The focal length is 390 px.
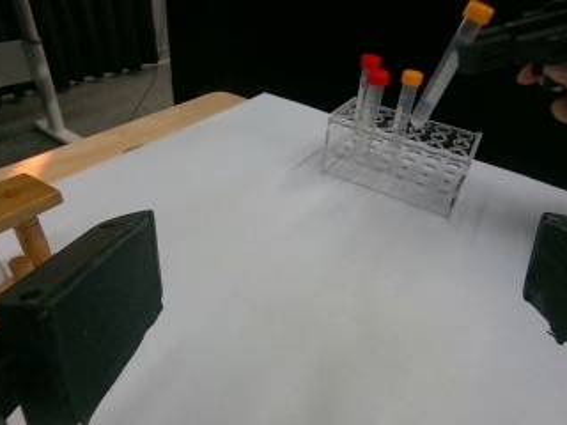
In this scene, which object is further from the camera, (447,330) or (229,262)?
(229,262)

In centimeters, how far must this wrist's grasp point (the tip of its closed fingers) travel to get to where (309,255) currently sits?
22.9

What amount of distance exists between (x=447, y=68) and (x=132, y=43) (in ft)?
7.972

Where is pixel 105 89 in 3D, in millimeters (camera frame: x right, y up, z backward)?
(-997, 693, -2218)

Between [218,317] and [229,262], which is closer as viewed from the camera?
[218,317]

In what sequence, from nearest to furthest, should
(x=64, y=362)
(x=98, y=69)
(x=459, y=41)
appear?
(x=64, y=362) → (x=459, y=41) → (x=98, y=69)

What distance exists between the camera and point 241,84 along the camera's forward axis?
4.865 feet

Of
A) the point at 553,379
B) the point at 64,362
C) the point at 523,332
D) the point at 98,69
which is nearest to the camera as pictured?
the point at 64,362

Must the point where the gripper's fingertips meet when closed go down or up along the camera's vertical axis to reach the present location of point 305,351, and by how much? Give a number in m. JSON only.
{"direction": "down", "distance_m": 0.088}

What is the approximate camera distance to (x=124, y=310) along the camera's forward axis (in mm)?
78

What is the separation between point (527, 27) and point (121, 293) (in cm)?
37.4

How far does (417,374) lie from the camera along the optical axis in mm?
253

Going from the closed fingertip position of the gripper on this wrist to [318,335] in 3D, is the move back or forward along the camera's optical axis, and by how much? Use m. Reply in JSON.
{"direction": "forward", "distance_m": 0.161}

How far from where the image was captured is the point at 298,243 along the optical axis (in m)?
0.352

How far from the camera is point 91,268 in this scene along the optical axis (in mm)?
68

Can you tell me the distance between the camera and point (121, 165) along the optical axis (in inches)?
17.09

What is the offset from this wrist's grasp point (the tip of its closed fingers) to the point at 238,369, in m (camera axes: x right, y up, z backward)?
(-0.045, -0.093, -0.136)

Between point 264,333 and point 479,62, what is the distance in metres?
0.277

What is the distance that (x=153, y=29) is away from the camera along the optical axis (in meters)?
2.426

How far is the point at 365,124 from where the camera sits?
40.7 centimetres

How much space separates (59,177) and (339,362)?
366 millimetres

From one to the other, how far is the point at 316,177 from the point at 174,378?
27.3 centimetres

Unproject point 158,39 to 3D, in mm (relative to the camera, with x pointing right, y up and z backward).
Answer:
(-817, 1138, -2578)

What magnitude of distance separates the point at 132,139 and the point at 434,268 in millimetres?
414

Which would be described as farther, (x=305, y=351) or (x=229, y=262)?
(x=229, y=262)

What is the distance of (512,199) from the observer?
0.445 m

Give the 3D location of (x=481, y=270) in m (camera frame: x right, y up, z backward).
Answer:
(0.181, -0.053, -0.341)
